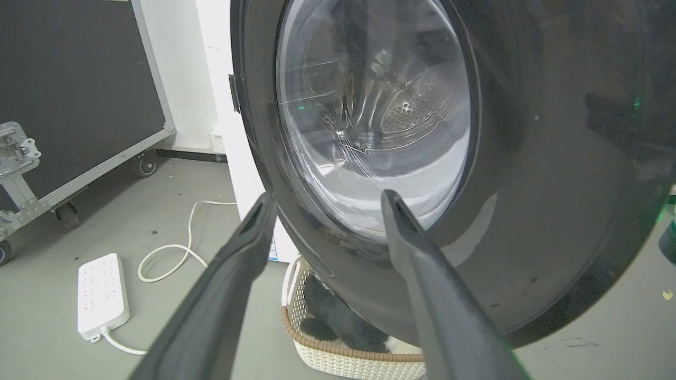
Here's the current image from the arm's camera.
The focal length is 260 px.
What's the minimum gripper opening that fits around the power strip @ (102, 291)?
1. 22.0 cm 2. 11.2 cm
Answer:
2
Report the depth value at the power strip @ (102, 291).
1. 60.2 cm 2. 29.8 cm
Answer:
1
